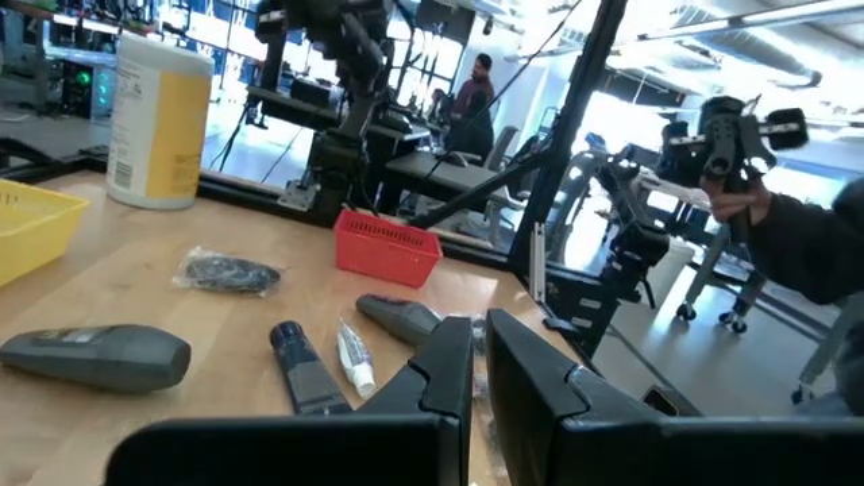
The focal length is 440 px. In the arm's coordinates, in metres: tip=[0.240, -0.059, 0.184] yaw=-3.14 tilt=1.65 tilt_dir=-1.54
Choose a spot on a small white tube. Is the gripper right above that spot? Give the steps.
Small white tube: pixel (355, 358)
Going straight down, the gripper lands: below the picture
Offset right in the picture ≈ -0.034 m
Offset up in the picture ≈ 0.246 m
Picture right, in the arm's axes = (cos(yaw), sin(yaw)) = (cos(-3.14), sin(-3.14)) = (-1.000, -0.002)
Picture up, in the arm's axes = (-sin(yaw), cos(yaw)) = (0.002, -1.000)
Move = offset right × picture right + offset up × picture up = -0.034 × (-1.000, -0.002) + 0.246 × (0.002, -1.000) = (0.034, -0.246) m
New position = tip + move = (0.240, -0.059) + (0.034, -0.246) = (0.274, -0.305) m
Length of the move = √(0.034² + (-0.246)²) = 0.248 m
Lined up (within 0.02 m)? 0.248 ≥ 0.02, so no
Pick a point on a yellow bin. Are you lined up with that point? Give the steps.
Yellow bin: pixel (37, 240)
Going straight down, the gripper lands: below the picture
Offset right in the picture ≈ -0.324 m
Offset up in the picture ≈ 0.257 m
Picture right, in the arm's axes = (cos(yaw), sin(yaw)) = (cos(-3.14), sin(-3.14)) = (-1.000, -0.002)
Picture up, in the arm's axes = (-sin(yaw), cos(yaw)) = (0.002, -1.000)
Move = offset right × picture right + offset up × picture up = -0.324 × (-1.000, -0.002) + 0.257 × (0.002, -1.000) = (0.325, -0.256) m
New position = tip + move = (0.240, -0.059) + (0.325, -0.256) = (0.565, -0.315) m
Length of the move = √(0.325² + (-0.256)²) = 0.414 m
Lined up (within 0.02 m)? 0.414 ≥ 0.02, so no
